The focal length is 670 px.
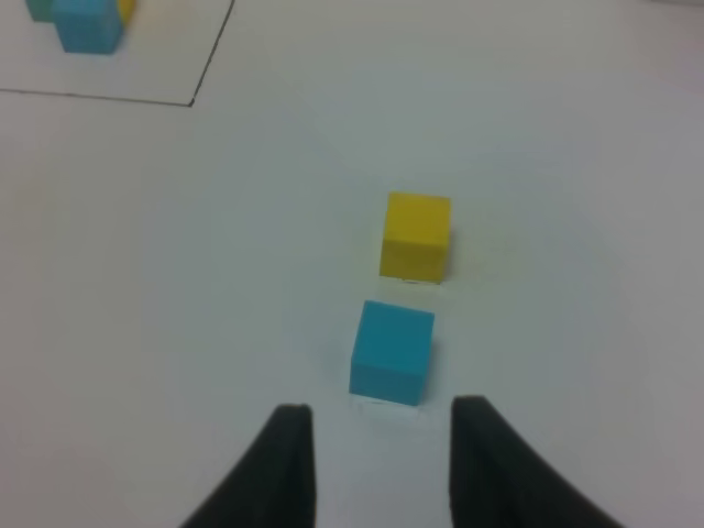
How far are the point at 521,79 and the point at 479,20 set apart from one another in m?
0.09

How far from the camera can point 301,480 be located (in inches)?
3.95

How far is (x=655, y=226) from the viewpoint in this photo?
0.48 meters

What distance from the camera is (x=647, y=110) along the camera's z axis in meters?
0.56

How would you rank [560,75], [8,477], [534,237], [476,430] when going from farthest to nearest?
1. [560,75]
2. [534,237]
3. [8,477]
4. [476,430]

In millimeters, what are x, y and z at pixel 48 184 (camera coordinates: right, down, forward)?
(-213, -56, 473)

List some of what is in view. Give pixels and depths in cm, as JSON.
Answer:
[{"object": "blue cube", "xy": [392, 349], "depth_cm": 36.7}]

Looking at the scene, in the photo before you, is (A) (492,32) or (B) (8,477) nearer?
(B) (8,477)

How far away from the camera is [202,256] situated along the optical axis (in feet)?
1.44

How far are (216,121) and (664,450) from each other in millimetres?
382

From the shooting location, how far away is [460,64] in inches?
23.05

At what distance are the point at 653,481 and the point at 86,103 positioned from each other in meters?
0.47

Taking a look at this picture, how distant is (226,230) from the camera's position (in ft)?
1.49

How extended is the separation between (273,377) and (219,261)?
94 mm

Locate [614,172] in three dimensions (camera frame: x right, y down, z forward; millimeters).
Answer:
(196, -70, 510)

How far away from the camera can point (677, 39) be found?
626 millimetres

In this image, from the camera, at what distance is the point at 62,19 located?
0.54 metres

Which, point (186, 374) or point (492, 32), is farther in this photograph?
point (492, 32)
